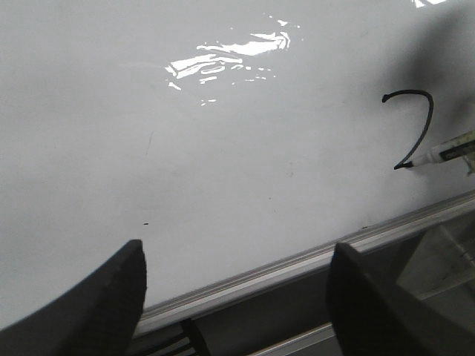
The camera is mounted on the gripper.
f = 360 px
Prompt: remaining end effector advance to the marker? Report lengths in cm. Roughly is fine. Tell me briefly.
Response: 17 cm.

Prompt: Need the left-right offset of the marker wrt the fingertips. Report lengths in cm. Roughly is fine. Answer in a sentence.
Response: It comes to 17 cm to the right.

